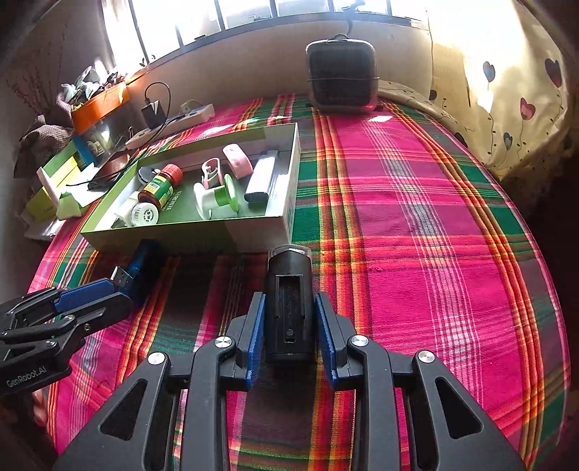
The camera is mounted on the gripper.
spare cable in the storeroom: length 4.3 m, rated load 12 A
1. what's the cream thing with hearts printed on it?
a curtain
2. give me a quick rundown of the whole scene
A table with a bright plaid cloth has an open tray of small items on it and a black rounded device near the back. Black gripper jaws are around a dark block at the front, and another gripper reaches in from the left. There's daylight from behind and some clutter at the far left.
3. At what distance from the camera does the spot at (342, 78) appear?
0.272 m
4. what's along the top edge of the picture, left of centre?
It's a window.
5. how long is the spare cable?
4.3 m
